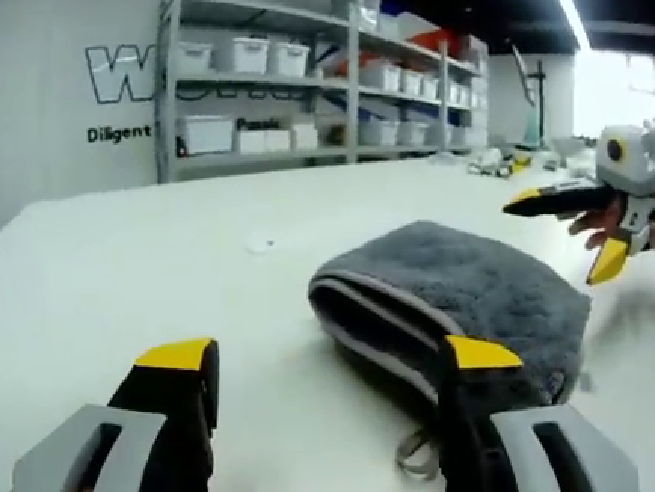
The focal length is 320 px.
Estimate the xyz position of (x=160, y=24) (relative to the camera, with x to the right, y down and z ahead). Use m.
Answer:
(-1.346, -1.708, 1.837)

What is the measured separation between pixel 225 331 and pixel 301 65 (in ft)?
7.605

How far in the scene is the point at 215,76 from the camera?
1741mm

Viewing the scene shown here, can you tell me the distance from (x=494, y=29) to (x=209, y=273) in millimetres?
5573

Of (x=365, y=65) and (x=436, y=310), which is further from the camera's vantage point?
(x=365, y=65)

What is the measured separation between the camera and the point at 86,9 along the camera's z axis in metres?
1.383

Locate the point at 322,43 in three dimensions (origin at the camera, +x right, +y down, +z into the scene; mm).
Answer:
(-48, -2050, 2789)

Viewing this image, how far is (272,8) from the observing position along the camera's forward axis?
1.814m

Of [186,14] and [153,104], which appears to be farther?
[153,104]

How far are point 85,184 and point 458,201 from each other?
2.467 meters

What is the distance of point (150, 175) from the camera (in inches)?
87.50

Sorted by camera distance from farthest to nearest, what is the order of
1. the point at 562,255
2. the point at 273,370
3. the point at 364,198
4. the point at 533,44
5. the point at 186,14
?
the point at 533,44 > the point at 186,14 > the point at 364,198 > the point at 562,255 > the point at 273,370

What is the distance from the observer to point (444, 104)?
332.7 centimetres

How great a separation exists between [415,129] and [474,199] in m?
3.003

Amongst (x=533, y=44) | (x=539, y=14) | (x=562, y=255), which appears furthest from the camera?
(x=533, y=44)

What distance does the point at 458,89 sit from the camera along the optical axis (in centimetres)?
353.5

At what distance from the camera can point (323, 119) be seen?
3047 millimetres

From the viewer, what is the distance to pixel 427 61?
3311mm

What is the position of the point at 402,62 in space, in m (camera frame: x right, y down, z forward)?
(0.988, -2.333, 3.565)

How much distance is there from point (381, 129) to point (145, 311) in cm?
314.0

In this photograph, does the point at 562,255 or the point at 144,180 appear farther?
the point at 144,180

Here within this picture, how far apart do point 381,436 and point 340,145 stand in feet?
10.131

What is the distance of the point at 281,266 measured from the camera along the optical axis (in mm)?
371
